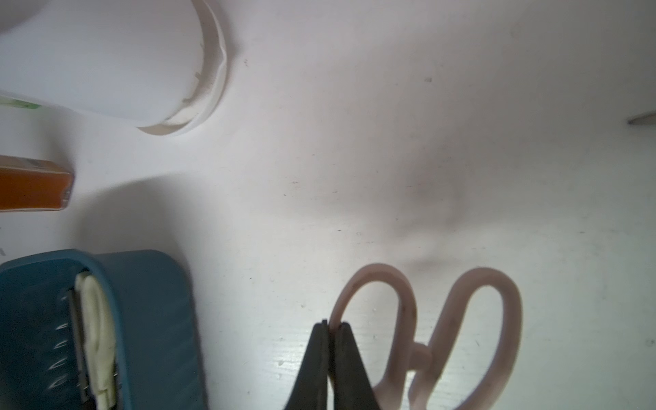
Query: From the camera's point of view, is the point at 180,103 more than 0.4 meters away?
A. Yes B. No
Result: B
